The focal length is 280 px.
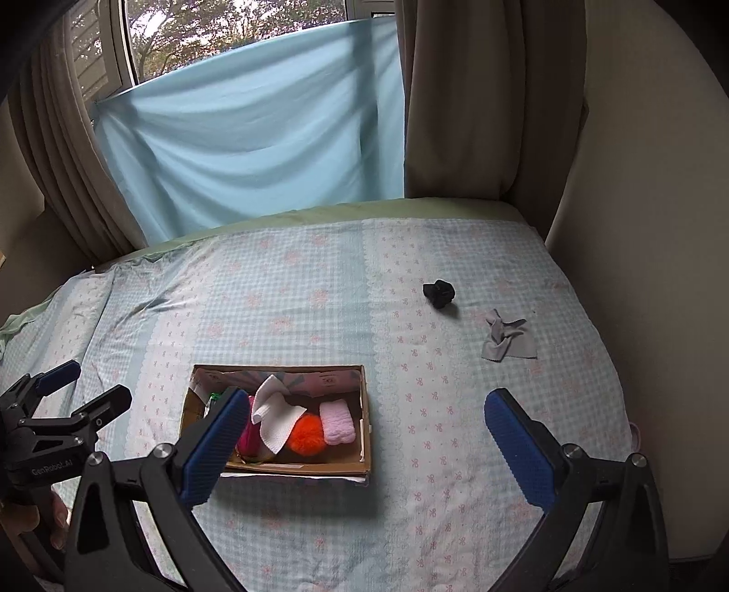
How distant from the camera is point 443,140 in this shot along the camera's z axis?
0.687 meters

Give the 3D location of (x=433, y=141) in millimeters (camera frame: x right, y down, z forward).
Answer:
(202, -503, 699)

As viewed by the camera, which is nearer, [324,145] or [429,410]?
[429,410]

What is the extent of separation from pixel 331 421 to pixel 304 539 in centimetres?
21.9

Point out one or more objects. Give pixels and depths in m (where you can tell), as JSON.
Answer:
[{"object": "open cardboard box", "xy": [364, 437], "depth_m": 0.362}, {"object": "black scrunchie", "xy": [439, 293], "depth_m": 0.568}, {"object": "orange pom-pom", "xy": [308, 434], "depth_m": 0.404}, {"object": "grey cloth", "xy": [505, 337], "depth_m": 0.519}, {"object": "wall", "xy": [646, 228]}, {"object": "blue sheet", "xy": [255, 137], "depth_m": 0.813}]

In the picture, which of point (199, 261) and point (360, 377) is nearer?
point (360, 377)

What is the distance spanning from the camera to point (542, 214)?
81.6cm

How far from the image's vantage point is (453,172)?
776 mm

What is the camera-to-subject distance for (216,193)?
0.967 meters

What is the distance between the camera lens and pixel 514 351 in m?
0.506

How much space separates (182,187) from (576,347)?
1439 millimetres

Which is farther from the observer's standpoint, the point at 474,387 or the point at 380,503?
the point at 474,387

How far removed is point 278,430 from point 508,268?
24.82 inches

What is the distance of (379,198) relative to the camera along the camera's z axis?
107.0 centimetres

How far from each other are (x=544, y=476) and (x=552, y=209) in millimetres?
1036

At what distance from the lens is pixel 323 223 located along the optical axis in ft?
2.600

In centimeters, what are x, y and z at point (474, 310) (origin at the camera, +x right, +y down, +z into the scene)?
(24.0, -0.3, 57.7)

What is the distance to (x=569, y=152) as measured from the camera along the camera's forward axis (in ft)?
1.974
